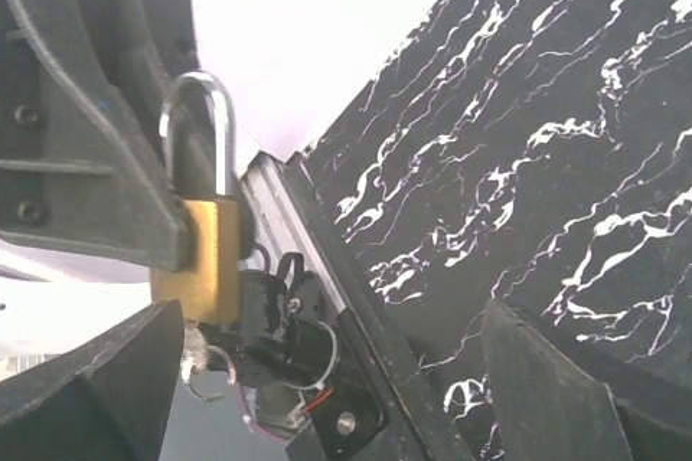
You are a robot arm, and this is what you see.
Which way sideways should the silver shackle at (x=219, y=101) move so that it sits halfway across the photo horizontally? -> Right.
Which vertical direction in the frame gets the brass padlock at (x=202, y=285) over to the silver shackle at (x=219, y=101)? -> Up.
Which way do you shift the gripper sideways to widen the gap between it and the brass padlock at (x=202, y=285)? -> Right.
